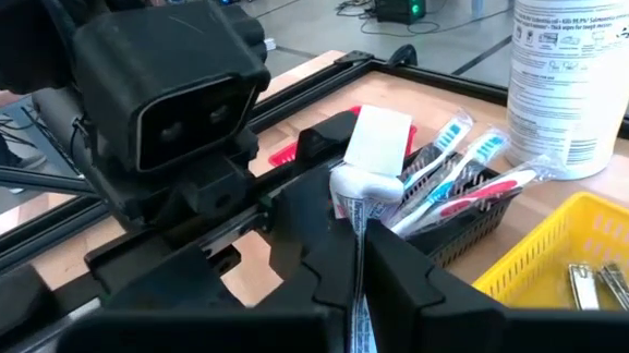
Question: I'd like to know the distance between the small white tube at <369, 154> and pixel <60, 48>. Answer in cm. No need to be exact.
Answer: 13 cm.

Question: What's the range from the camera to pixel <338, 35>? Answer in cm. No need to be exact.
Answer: 373 cm.

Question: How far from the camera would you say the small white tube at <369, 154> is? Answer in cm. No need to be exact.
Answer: 10 cm.

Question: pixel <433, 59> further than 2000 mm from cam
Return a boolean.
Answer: True

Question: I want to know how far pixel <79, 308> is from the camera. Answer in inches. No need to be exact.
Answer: 5 in.

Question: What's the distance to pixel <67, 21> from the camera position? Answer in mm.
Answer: 129 mm.

